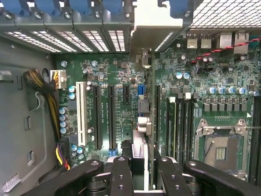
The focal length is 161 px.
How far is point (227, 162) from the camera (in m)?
0.231
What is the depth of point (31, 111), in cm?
17.4
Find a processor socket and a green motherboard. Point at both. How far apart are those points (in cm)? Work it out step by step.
Processor socket: pixel (220, 151), depth ≈ 23.0 cm
Green motherboard: pixel (117, 69), depth ≈ 21.9 cm
Gap across the image ≈ 18.8 cm
Depth gap = 23.0 - 21.9 = 1.1 cm
Total distance = √(gap across the image² + depth gap²) = √(18.8² + 1.1²) = 18.8 cm
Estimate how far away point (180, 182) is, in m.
0.081
